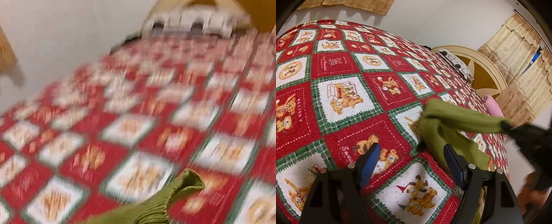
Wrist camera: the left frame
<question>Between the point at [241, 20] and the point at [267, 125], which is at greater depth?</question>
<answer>The point at [241, 20]</answer>
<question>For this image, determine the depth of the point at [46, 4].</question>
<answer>155.5 cm</answer>
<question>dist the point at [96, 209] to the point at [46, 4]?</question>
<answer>178.3 cm</answer>
